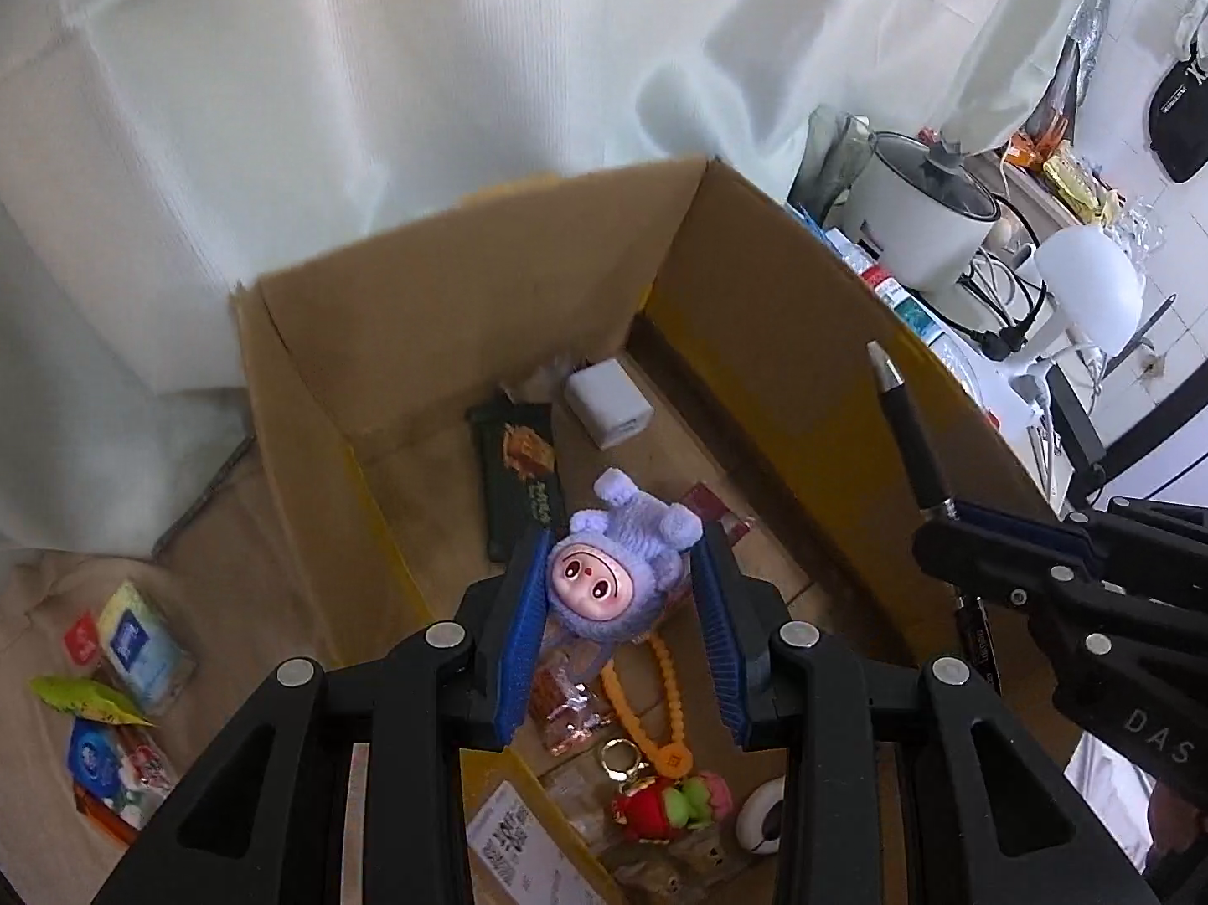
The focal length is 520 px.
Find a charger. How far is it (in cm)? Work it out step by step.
Position in the image: (609, 408)
Opposite edges: (582, 369), (632, 437)
Size in pixels = √((632 - 582)² + (437 - 369)²) = 84 px
Real size ≈ 5.3 cm
Distance from the camera = focal length × real size / size in pixels = 520 × 5.3 / 84 = 32.8 cm
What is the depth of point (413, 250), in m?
0.200
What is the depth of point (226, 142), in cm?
14.3
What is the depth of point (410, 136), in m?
0.200
